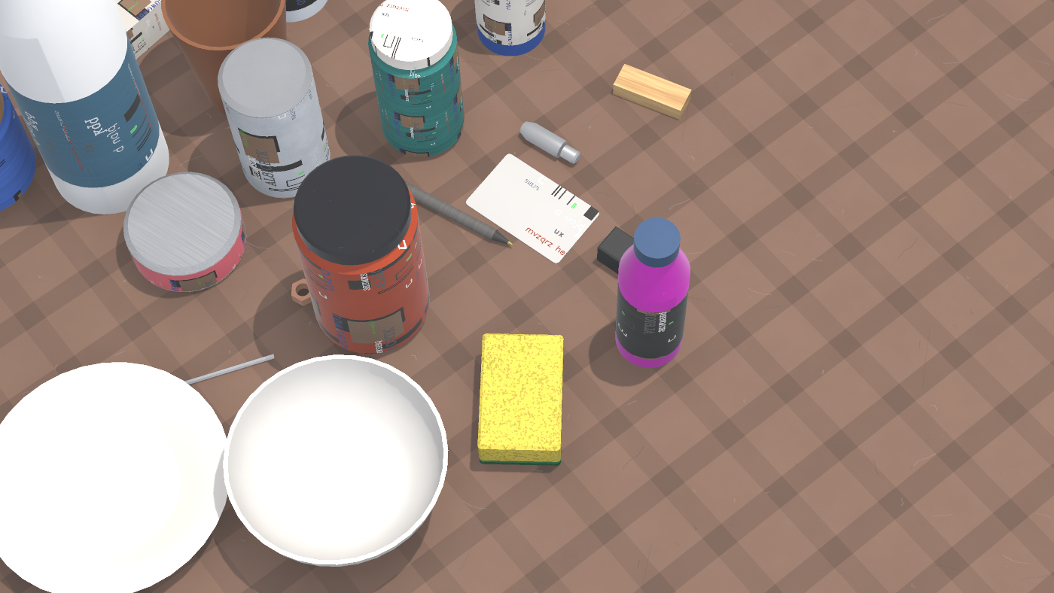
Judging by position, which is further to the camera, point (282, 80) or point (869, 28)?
point (869, 28)

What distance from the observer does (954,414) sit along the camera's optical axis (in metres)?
1.37

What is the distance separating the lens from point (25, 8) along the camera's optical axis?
1.23 meters

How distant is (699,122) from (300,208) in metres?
0.35

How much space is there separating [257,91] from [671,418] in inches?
14.44

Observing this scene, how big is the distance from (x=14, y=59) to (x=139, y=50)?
0.792 ft

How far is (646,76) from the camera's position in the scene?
4.862ft

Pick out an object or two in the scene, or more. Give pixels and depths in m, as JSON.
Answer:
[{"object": "jar", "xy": [416, 76], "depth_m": 1.366}, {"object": "bottle", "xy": [652, 295], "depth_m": 1.290}]

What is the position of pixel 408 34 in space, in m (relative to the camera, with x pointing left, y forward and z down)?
(0.082, 1.359, -0.182)

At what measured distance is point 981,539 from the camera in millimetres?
1327

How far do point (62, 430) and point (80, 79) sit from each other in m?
0.25

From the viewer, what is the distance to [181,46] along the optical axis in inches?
55.28

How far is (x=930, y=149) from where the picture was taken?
1464 mm

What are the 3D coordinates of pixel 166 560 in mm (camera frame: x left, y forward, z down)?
(242, 1315, 177)

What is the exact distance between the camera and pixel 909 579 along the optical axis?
4.318 ft

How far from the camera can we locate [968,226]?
4.706ft

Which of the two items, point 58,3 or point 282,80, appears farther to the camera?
point 282,80
